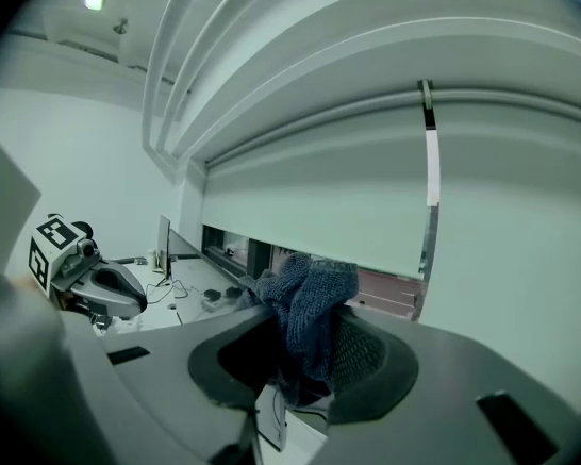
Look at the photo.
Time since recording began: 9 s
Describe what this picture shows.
A gripper holds a bunched-up dark blue cloth in a white room, with a window behind partly covered by pale roller blinds and another device with black-and-white square markers at the left.
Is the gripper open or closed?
The gripper is closed on the item between its fingers.
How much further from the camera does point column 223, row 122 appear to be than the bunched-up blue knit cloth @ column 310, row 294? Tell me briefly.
Roughly 73.7 centimetres.
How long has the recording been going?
It has been going for 9 seconds.
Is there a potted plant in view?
No, none is visible.
